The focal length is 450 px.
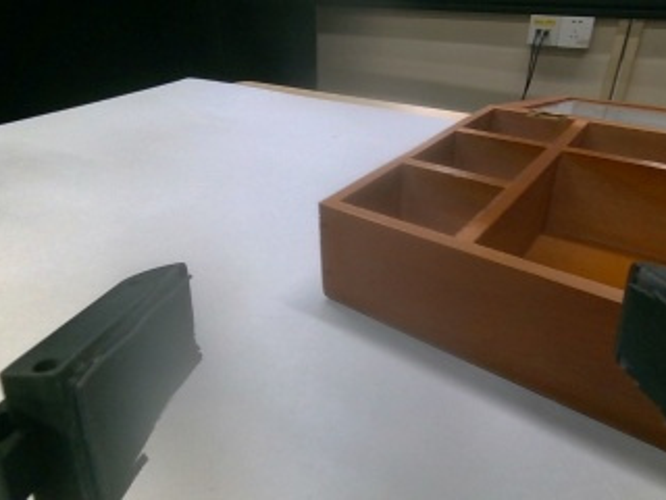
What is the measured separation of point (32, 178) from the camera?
376 mm

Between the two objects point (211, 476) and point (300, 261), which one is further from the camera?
point (300, 261)

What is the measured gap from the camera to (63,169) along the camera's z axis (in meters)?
0.39

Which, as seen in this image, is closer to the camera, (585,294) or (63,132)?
(585,294)

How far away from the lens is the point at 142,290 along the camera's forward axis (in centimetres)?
8.1

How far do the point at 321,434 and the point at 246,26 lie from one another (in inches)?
50.51

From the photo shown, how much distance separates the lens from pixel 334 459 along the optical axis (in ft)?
0.50

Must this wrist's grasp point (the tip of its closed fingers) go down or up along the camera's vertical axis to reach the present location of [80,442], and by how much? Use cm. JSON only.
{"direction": "down", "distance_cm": 1.9}

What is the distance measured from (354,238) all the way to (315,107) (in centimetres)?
36.2

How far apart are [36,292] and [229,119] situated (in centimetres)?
30.1

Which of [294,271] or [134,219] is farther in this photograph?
[134,219]

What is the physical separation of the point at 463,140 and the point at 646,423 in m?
0.18

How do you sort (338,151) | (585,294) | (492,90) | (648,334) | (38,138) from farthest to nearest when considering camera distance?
(492,90)
(38,138)
(338,151)
(585,294)
(648,334)

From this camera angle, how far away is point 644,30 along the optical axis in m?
1.15

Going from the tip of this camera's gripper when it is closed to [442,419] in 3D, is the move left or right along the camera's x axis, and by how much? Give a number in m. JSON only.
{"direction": "right", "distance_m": 0.023}

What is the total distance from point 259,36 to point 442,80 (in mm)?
643

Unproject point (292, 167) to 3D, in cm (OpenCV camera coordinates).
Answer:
(-3.2, -6.6, 36.8)

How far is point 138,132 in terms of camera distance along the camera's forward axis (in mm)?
467

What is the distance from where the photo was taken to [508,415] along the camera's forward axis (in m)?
0.16

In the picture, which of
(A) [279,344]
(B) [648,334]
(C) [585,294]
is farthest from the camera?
(A) [279,344]

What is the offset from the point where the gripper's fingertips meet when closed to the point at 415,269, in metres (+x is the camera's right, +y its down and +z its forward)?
(0.016, 0.001, 0.065)

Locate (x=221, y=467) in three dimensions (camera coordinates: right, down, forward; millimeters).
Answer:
(-36, 72, 152)

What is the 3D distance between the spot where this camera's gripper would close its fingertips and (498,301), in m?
0.06

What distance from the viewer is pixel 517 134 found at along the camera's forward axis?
310 millimetres

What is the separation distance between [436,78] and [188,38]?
0.83 meters

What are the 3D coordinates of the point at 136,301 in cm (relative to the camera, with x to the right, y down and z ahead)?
(-3.3, 0.9, 7.8)

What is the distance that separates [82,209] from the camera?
12.70 inches
